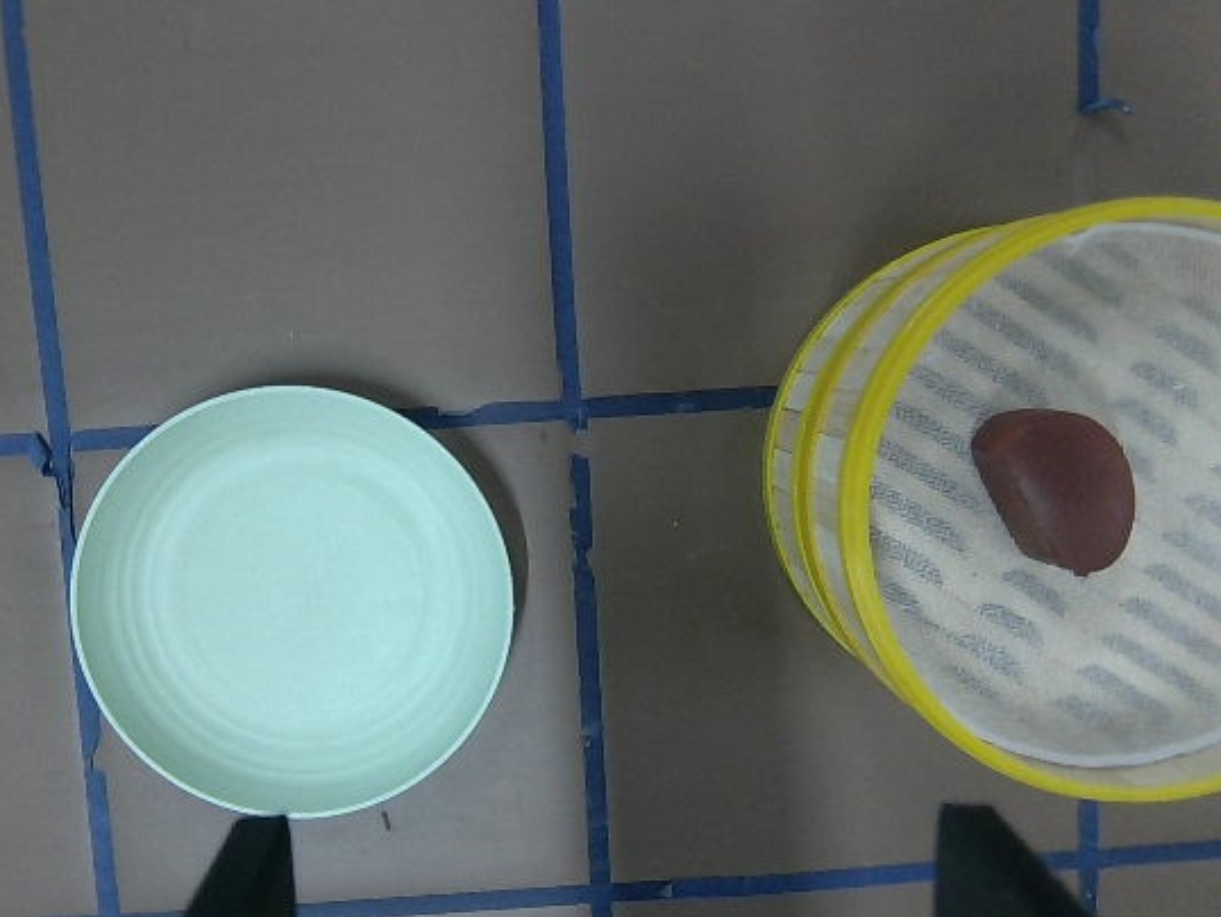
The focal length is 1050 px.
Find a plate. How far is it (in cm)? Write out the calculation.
Location: (296, 589)
Endpoints: (71, 601), (511, 601)
Apparent size = 511 - 71 = 440 px
Physical size ≈ 19.9 cm
Distance = focal length · physical size / apparent size = 1050 · 19.9 / 440 = 47.5 cm
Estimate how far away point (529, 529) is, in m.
0.50
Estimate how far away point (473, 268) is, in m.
0.49
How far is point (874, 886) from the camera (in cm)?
52.2
